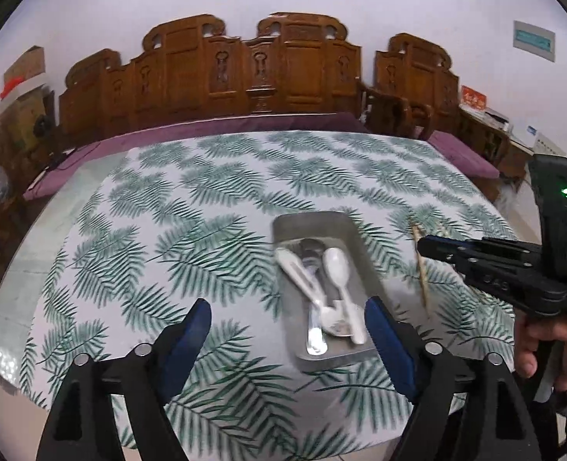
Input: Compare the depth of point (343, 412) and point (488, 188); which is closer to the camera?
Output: point (343, 412)
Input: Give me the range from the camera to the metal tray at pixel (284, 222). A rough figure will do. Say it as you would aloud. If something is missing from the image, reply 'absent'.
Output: thirty-five centimetres
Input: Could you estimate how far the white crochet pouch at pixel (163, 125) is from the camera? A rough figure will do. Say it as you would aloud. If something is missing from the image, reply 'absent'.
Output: absent
